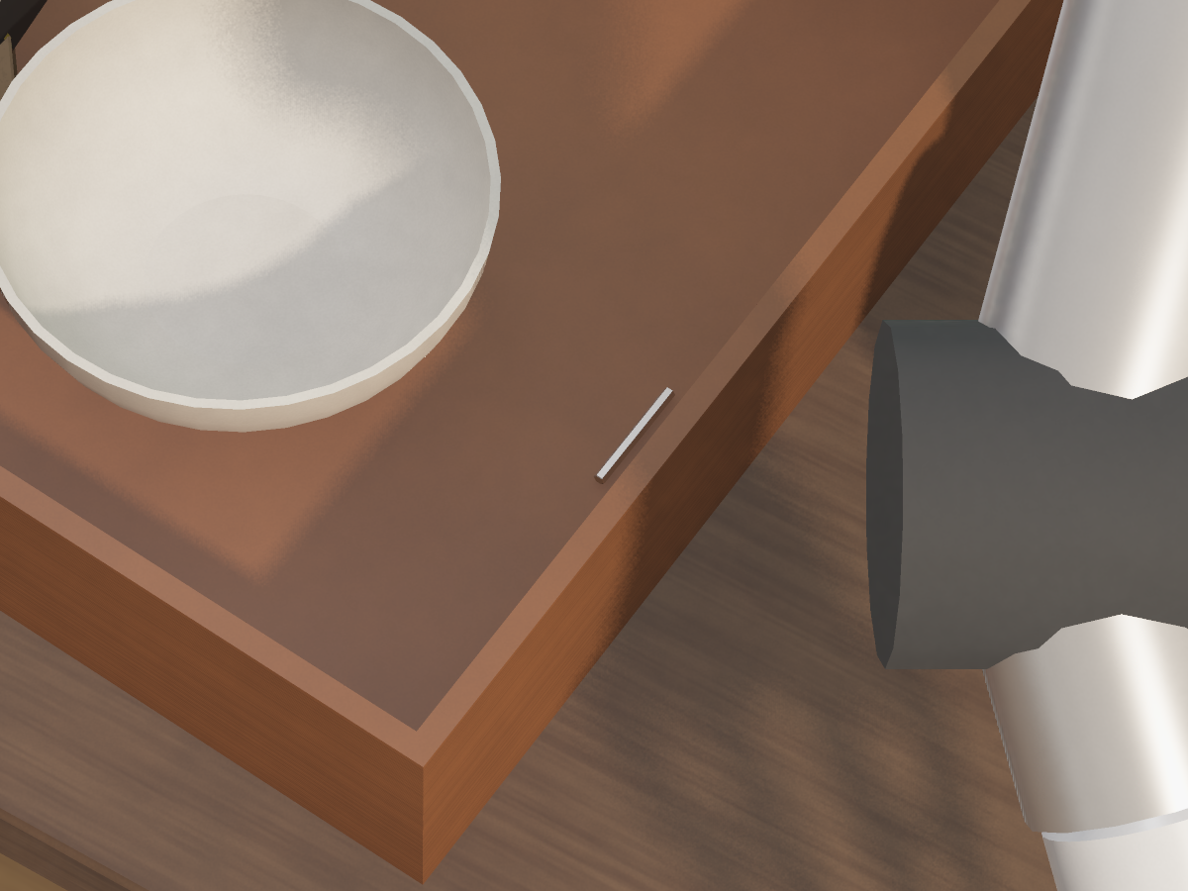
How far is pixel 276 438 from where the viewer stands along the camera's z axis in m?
1.28

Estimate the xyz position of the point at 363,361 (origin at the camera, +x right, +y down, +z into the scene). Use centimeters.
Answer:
(-6.8, -2.5, 128.0)

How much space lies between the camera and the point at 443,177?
1.30 metres

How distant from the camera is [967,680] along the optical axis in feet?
4.10

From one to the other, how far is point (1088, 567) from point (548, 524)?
354mm

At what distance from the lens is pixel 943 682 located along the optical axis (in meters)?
1.25

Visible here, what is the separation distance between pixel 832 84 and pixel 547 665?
0.24 meters

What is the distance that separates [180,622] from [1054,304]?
0.32 m

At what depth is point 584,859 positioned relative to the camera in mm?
1217

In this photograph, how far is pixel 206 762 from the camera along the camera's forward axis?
122.8cm

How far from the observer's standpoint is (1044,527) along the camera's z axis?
93.1 centimetres

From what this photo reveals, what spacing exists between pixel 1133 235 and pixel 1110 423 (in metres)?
0.04

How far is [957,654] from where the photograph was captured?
95.3 centimetres

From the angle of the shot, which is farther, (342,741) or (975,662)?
(342,741)

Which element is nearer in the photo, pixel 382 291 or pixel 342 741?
pixel 342 741

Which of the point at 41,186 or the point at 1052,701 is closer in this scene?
the point at 1052,701

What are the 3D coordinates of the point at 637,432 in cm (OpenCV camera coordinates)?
(1.3, -0.4, 128.1)

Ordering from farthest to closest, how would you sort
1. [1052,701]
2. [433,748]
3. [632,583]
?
[632,583] > [433,748] > [1052,701]

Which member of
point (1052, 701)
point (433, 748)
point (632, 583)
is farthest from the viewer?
point (632, 583)

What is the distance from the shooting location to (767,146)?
1.34 metres

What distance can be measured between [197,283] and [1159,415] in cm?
44.0

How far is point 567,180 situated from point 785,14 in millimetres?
95

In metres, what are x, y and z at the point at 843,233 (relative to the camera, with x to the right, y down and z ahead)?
(0.072, -0.061, 1.237)
